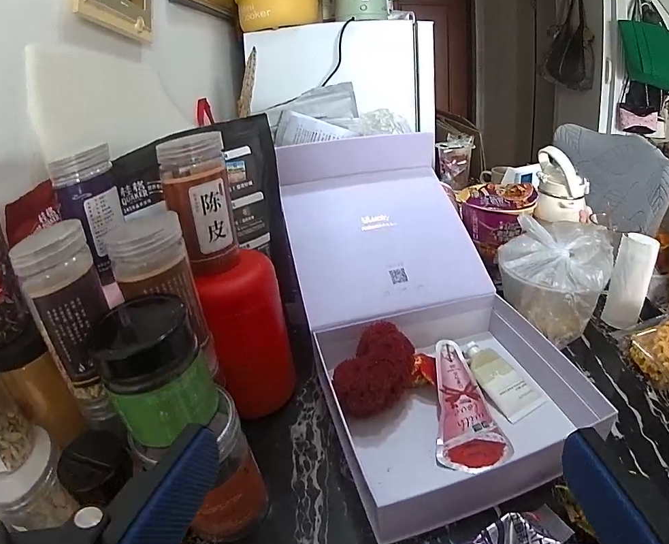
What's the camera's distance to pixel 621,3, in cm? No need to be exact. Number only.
136
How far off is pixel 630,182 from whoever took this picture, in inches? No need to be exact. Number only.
28
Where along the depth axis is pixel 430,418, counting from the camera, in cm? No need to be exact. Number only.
38
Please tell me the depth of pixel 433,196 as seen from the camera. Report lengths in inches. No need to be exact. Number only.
22
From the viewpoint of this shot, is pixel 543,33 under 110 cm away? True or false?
False
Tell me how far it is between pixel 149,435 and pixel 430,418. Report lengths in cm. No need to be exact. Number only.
26
